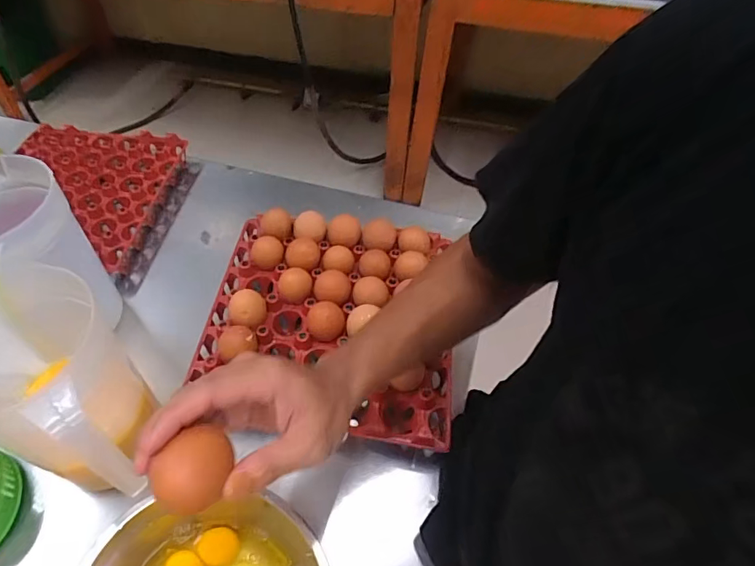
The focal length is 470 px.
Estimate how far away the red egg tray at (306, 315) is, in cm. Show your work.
Endpoints: (190, 363), (452, 362)
Actual size ~ 31.3 cm
Size in the image = sqrt((452 - 190)**2 + (363 - 362)**2) = 262 px
Depth = focal length * actual size / size in the image = 470 * 31.3 / 262 = 56.1 cm
